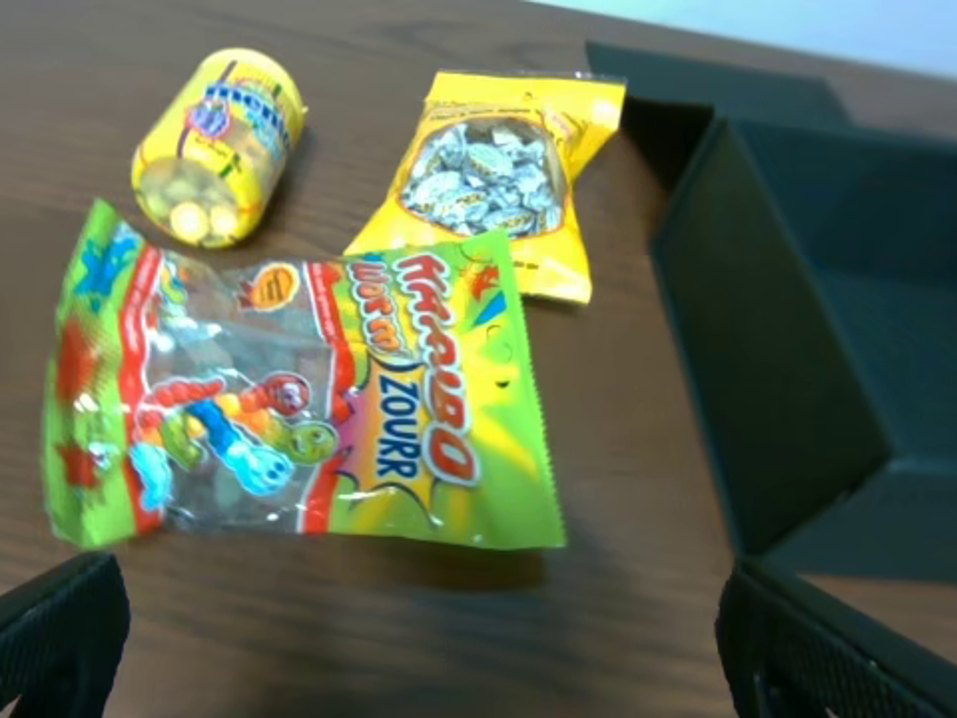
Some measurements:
**How much space is there between your fingertips and the green Haribo bag seen at (x=292, y=389)? A rough figure will do. Tell me briefly.**
I estimate 14 cm.

**How much space is there between your fingertips and the small yellow can seen at (x=218, y=146)? A rough figure will do. Tell me briefly.**
I estimate 22 cm.

**How much space is there between your fingertips and the yellow snack packet seen at (x=503, y=180)? A rough figure will do. Tell me briefly.**
I estimate 26 cm.

